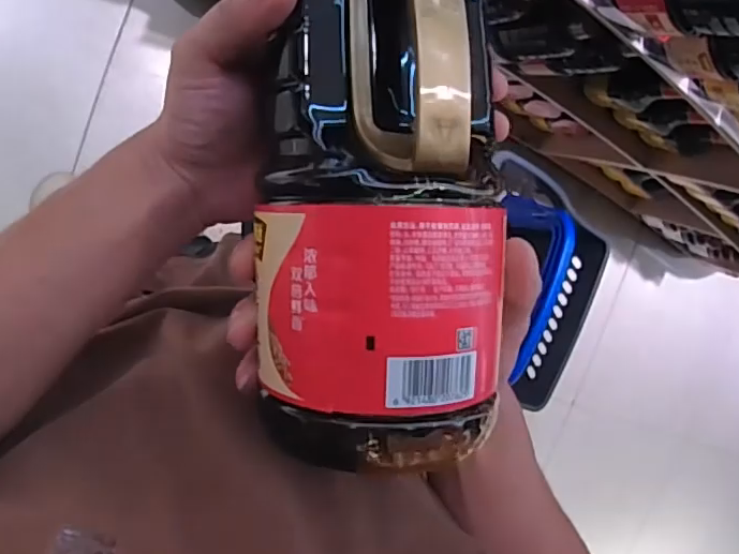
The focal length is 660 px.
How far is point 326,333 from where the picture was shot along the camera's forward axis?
0.23 m

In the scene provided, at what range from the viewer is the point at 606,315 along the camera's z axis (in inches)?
90.20

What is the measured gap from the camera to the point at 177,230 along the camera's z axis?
0.983 feet

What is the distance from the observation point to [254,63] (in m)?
0.25

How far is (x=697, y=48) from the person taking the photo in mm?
735

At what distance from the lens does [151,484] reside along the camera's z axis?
22.4cm

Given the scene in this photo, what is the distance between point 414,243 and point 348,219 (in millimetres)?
23

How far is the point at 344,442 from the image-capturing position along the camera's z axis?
0.751ft

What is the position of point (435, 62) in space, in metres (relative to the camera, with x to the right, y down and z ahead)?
(0.023, -0.071, 0.210)

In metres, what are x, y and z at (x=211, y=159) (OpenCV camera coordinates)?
(-0.066, -0.052, 0.274)

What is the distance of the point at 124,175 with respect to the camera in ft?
0.91

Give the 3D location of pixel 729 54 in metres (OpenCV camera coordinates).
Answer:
(0.440, -0.292, 0.691)

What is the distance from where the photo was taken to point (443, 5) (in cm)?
21.0

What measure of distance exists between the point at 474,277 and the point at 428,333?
26mm
